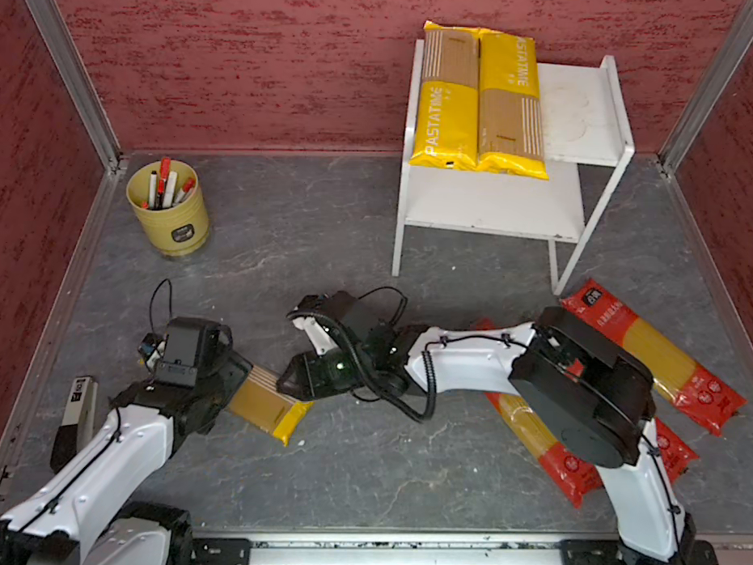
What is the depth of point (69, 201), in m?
1.110
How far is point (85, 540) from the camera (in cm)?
46.7
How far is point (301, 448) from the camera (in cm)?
85.5
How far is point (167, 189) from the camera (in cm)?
101.7
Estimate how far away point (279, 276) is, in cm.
104.7
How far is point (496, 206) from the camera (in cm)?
93.4
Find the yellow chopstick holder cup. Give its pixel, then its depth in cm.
(166, 193), 101.6 cm
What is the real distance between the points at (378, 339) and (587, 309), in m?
0.417
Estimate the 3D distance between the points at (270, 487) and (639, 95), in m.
0.969
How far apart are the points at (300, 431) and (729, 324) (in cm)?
76.9
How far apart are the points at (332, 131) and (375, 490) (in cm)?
69.2
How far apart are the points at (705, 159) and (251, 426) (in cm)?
98.5
